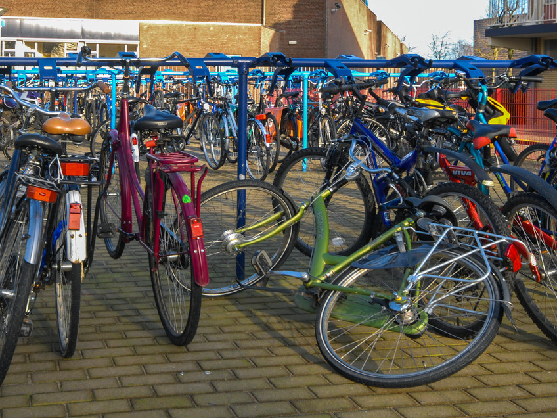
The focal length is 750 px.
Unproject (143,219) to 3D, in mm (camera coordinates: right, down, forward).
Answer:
(-765, 57, 4310)

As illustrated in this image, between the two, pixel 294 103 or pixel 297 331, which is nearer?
pixel 297 331

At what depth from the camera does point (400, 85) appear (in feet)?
19.8

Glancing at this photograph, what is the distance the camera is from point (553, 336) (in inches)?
150

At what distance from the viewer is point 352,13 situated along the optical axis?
169 feet

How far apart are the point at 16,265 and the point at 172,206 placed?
2.66 feet

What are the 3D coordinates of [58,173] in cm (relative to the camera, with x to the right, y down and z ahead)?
(-103, -17, 358)

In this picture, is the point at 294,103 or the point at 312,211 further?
the point at 294,103

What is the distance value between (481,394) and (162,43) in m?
41.3

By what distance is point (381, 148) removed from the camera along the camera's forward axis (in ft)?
15.7

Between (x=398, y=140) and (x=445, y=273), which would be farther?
(x=398, y=140)

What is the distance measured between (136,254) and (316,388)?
9.70ft

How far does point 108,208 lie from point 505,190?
8.45ft

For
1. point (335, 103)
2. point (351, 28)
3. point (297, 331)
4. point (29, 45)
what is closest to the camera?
point (297, 331)

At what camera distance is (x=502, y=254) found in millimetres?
3521

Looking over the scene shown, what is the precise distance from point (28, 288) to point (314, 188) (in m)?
2.18

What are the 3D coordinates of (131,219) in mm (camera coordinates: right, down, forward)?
(-904, 62, 4665)

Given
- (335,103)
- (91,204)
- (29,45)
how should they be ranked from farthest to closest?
(29,45) → (335,103) → (91,204)

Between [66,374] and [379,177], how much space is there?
2207mm

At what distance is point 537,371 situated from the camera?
3497 millimetres

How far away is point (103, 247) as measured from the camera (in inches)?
243

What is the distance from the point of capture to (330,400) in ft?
10.5

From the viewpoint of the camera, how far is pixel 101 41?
4204 cm
